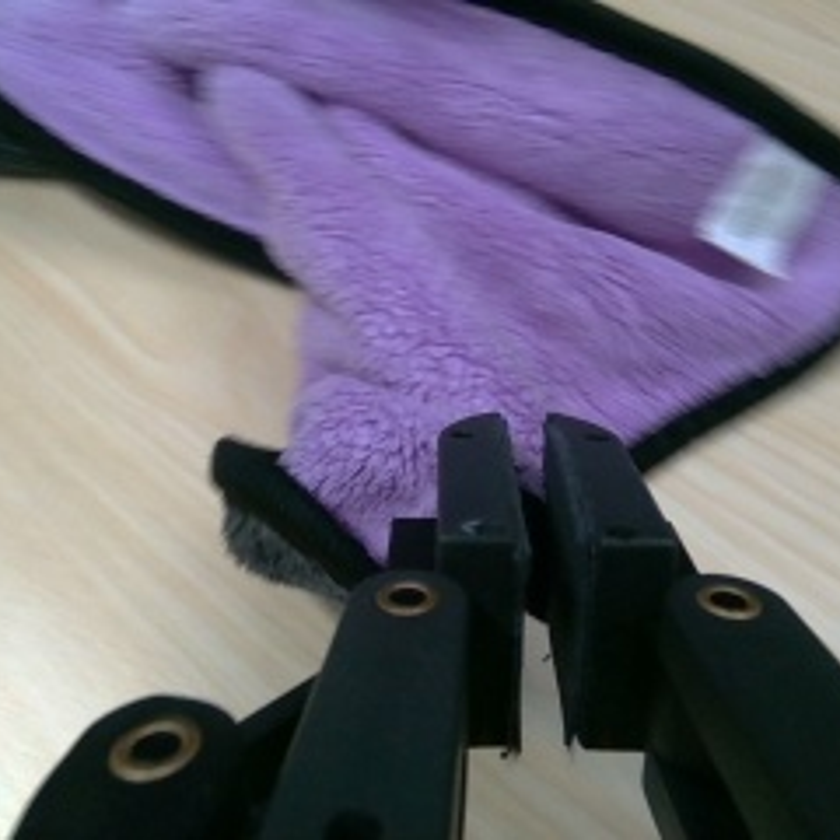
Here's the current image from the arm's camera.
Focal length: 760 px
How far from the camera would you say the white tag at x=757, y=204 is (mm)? 184 millimeters
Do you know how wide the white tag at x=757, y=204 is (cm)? 2.3 centimeters
